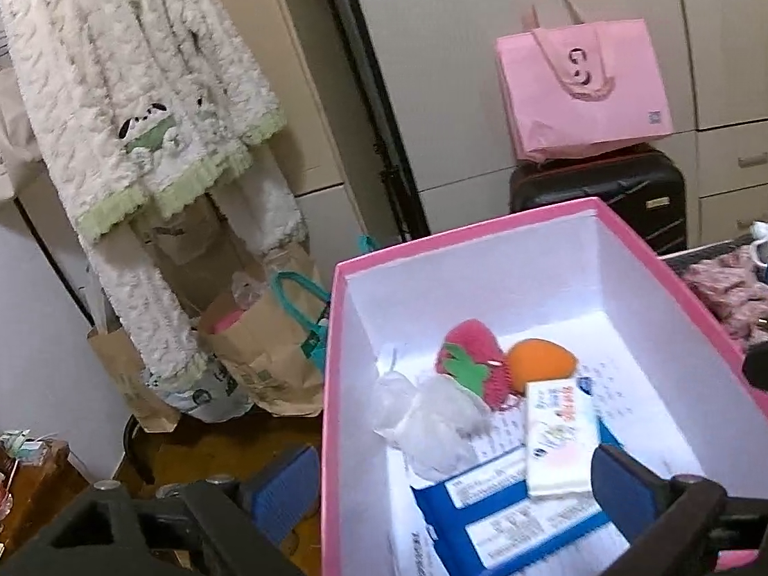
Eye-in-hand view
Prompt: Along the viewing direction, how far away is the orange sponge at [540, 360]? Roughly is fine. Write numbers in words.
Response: thirty-six centimetres

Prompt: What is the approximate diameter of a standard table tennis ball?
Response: A standard table tennis ball is approximately 40 millimetres in diameter.

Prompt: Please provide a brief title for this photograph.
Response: Assorted items in a box

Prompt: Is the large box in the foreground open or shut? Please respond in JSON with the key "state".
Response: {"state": "open"}

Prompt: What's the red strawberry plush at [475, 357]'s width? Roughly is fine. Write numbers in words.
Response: six centimetres

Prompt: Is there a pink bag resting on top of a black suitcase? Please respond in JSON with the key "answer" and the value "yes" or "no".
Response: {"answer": "yes"}

